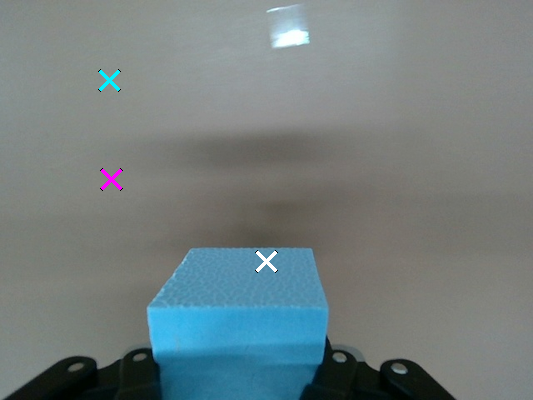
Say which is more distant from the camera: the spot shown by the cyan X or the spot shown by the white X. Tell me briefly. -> My answer is the spot shown by the cyan X.
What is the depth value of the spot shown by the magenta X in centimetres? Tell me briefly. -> Its depth is about 28.9 centimeters.
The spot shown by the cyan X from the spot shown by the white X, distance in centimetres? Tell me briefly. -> About 21.5 centimeters.
